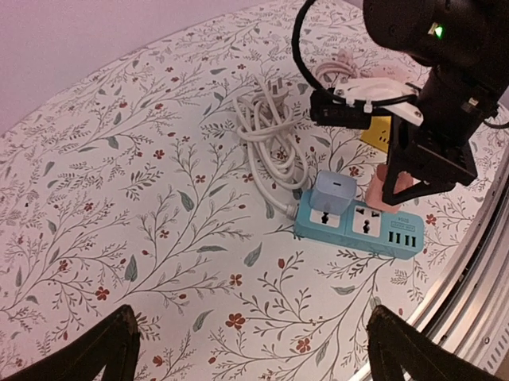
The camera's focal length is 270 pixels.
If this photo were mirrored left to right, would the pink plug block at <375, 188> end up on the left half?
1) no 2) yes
2
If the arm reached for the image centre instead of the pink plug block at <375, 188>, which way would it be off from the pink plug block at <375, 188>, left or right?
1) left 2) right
1
